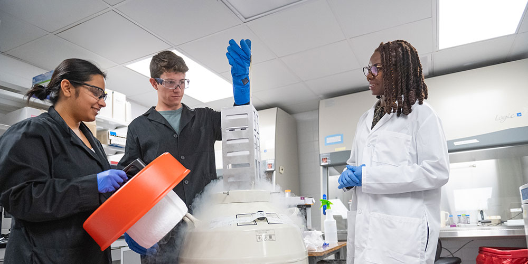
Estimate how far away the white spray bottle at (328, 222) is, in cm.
280.7
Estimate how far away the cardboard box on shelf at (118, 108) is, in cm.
353.3
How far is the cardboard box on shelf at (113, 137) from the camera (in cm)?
341.6
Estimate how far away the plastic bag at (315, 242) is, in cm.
244.9
